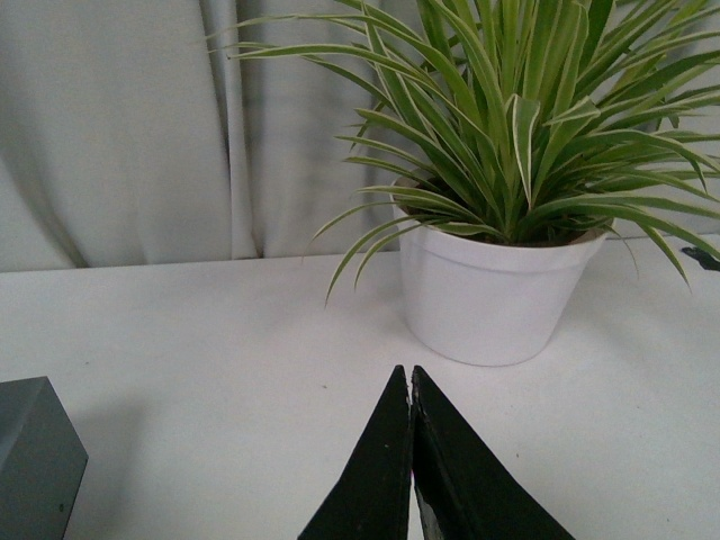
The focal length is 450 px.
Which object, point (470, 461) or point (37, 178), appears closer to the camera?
point (470, 461)

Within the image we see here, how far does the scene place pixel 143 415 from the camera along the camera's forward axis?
353 mm

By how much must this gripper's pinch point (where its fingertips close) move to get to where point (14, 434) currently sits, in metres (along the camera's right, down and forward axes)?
(-0.192, 0.062, 0.136)

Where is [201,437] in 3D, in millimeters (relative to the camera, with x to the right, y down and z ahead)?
(-119, 122, 336)

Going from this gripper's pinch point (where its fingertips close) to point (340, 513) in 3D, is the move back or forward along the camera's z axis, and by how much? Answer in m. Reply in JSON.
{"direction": "back", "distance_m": 0.041}

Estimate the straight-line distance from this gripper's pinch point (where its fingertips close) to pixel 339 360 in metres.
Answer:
0.315

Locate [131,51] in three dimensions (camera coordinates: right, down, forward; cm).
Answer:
(-21.0, -20.5, 40.6)

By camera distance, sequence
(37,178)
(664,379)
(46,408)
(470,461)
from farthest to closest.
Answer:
(37,178), (664,379), (46,408), (470,461)

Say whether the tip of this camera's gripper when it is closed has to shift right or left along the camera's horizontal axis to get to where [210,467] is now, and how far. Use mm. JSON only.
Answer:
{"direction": "left", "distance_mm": 113}

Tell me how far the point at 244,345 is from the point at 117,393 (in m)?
0.112

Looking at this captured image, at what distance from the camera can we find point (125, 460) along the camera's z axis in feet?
1.041

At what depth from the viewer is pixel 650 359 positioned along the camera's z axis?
41.4 centimetres

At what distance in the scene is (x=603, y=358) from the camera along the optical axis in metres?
0.414

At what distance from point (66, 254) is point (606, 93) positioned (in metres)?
0.579

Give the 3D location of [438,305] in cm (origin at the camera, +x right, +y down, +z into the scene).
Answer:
(6.6, 2.6, 38.2)

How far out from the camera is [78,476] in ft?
0.977

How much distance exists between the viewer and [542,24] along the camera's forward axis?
0.271 m

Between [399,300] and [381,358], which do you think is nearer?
[381,358]

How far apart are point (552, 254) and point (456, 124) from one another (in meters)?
0.129

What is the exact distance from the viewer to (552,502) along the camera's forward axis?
29.2cm

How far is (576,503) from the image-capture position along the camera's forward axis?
292 mm

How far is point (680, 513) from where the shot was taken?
28.6cm

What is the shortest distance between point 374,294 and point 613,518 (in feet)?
0.963

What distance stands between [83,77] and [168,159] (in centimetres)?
10.1

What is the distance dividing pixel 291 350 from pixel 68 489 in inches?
7.71

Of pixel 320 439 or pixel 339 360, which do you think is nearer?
pixel 320 439

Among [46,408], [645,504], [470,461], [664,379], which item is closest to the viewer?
[470,461]
